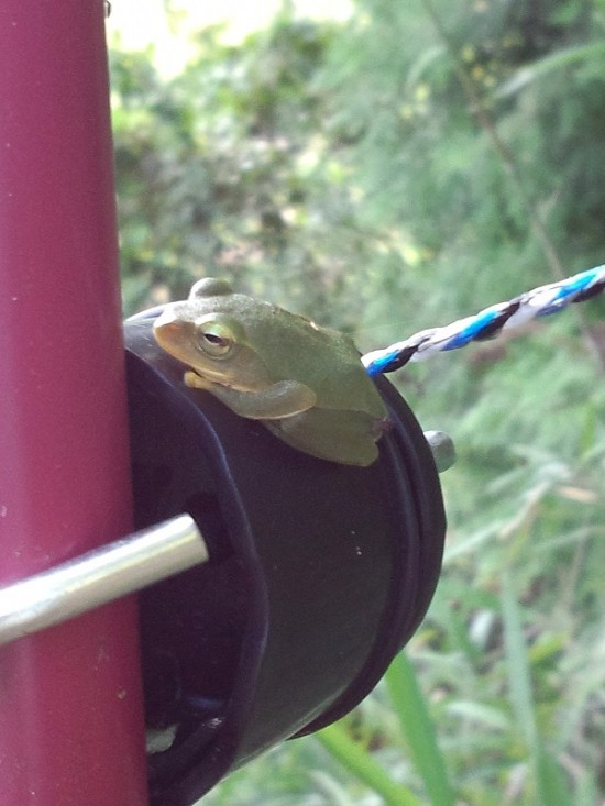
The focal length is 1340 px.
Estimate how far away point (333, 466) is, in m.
0.229
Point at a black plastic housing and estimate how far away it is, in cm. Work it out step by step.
Position in the image: (267, 573)
Edges: (254, 754), (277, 438)
Size in the image = sqrt((277 - 254)^2 + (754 - 438)^2) = 317 px
Actual size ≈ 5.2 cm
Depth = focal length * actual size / size in the image = 1340 * 5.2 / 317 = 22.0 cm
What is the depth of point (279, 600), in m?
0.208
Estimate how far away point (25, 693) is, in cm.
20.1
